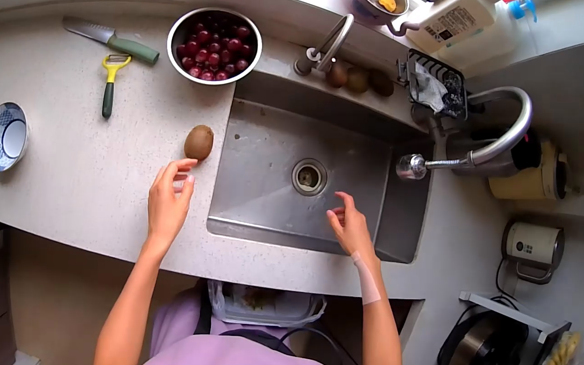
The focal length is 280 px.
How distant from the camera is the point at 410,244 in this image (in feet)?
2.444

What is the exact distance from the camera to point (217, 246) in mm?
537

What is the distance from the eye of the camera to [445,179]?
724 millimetres

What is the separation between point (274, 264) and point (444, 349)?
0.722 metres

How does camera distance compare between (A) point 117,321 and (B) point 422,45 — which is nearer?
(A) point 117,321

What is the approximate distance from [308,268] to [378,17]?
530 mm

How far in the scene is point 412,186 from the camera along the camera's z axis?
78.8cm

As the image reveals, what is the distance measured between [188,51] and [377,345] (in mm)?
631

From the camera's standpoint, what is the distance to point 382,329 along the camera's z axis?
41.0 centimetres

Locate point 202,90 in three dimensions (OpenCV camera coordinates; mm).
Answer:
(-173, -187, 521)

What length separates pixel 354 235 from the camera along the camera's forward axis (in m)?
0.511

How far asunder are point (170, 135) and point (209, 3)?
0.293 metres

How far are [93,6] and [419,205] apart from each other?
0.977 m

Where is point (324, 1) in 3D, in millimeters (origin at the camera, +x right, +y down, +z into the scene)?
(81, -358, 473)

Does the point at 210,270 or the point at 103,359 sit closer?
the point at 103,359

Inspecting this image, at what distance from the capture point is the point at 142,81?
1.592 ft

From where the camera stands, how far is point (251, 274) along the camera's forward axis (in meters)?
0.560

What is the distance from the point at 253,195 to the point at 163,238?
42.5 centimetres

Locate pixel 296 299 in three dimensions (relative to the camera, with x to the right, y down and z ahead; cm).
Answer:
(2.2, 36.4, 83.1)

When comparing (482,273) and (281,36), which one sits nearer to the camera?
(281,36)

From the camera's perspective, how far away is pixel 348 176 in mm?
893

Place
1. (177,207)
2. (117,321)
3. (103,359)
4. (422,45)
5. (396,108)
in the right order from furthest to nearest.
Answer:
(396,108) > (422,45) > (177,207) > (117,321) > (103,359)

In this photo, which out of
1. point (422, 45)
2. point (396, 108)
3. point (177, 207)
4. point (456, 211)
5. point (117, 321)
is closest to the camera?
point (117, 321)
